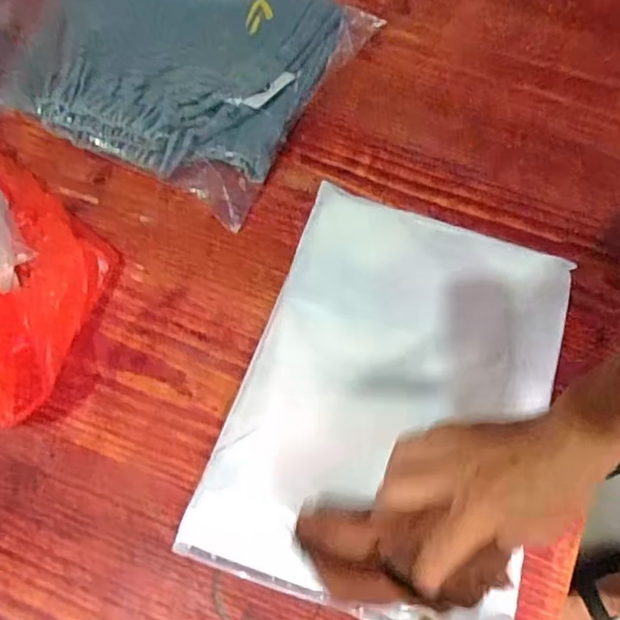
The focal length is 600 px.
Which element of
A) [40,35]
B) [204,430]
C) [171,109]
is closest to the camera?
[204,430]

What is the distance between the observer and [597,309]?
0.500m

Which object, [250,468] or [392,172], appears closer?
[250,468]

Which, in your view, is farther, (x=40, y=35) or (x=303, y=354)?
(x=40, y=35)

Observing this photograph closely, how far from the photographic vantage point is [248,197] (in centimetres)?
52.6

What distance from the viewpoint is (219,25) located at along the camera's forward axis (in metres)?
0.578

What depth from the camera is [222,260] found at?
0.507m

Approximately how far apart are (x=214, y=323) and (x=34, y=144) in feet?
0.818

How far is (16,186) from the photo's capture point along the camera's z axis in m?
0.514

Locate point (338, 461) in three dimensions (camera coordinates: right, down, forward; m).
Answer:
(0.021, 0.109, 0.431)

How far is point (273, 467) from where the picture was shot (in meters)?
0.425

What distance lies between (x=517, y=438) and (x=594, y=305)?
0.218m

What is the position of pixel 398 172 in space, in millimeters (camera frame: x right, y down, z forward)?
(82, -127, 549)

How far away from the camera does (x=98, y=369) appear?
469 mm

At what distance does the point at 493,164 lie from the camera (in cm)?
56.2

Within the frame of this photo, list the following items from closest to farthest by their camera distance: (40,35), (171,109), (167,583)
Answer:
(167,583) < (171,109) < (40,35)

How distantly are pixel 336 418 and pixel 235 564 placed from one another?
0.397ft

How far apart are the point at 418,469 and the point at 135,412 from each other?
21.9 centimetres

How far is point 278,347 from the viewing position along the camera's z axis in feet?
1.496

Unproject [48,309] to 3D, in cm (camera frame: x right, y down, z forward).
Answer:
(-18.4, -0.1, 42.8)

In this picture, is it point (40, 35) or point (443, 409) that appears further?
point (40, 35)

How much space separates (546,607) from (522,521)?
131 millimetres

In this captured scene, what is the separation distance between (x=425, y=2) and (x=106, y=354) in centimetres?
49.7
